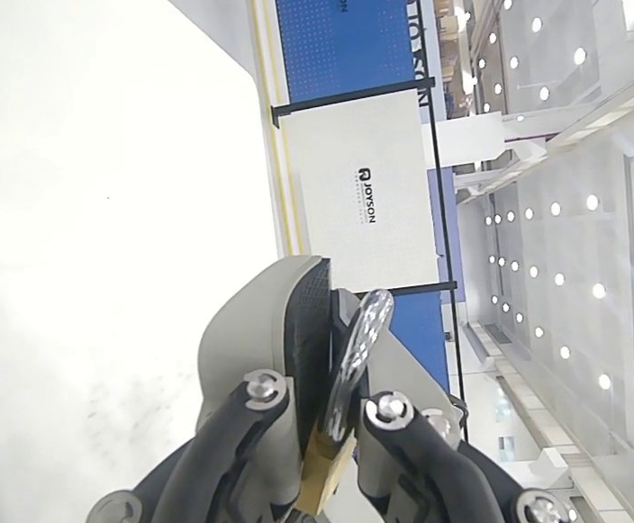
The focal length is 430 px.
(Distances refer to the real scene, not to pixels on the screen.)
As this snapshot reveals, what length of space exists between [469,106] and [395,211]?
4.781m

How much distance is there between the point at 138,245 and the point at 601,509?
7402mm

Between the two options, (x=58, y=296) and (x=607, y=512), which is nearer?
(x=58, y=296)

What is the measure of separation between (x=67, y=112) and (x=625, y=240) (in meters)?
6.473

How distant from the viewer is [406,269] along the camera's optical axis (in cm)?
324.0

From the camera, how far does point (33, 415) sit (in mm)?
239

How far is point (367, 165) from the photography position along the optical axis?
3251 mm

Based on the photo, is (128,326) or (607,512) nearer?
(128,326)

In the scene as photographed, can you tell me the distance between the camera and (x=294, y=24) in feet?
10.789

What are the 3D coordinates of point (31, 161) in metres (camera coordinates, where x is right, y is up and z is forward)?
(-0.170, 0.059, 0.266)

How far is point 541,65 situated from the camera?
6.098 metres

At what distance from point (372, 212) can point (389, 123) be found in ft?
2.127

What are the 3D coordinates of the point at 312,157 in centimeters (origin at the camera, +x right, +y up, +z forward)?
(-2.7, 78.2, 334.4)

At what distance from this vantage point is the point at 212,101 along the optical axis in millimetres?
538

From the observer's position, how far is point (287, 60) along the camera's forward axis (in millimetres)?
3327

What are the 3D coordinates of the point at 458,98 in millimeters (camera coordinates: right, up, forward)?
(2298, 2635, 7089)

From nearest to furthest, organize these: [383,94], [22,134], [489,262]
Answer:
[22,134], [383,94], [489,262]

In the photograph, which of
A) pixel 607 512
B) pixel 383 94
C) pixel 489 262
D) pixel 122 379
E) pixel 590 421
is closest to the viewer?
pixel 122 379

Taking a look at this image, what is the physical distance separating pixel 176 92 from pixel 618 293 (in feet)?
21.541

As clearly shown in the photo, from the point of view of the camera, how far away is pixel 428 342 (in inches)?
126.92

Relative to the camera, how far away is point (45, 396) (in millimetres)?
248

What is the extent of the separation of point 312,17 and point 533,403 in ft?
21.774

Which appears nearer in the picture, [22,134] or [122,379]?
[22,134]
